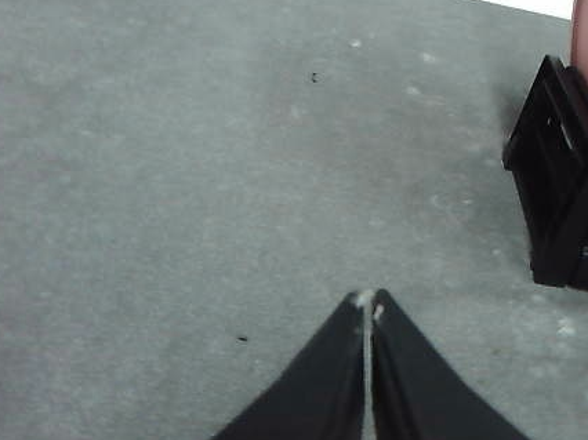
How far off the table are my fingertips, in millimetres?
117 millimetres
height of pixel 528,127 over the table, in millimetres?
35 millimetres
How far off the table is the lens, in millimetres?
207 millimetres
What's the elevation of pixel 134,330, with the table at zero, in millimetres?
0 millimetres
